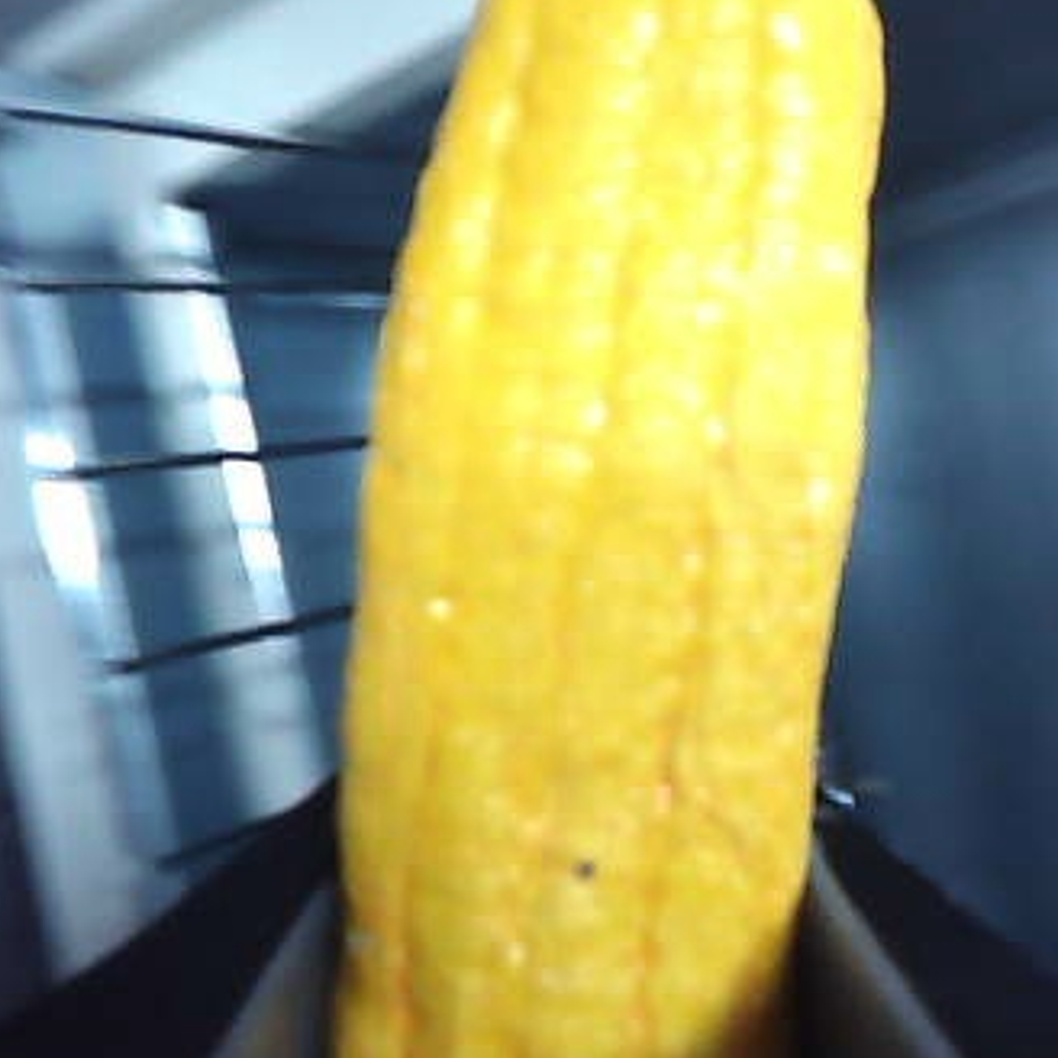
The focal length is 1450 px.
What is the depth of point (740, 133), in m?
0.097
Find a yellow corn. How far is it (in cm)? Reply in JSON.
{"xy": [617, 430], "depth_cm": 9.5}
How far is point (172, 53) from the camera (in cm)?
22.7
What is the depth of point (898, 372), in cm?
42.2
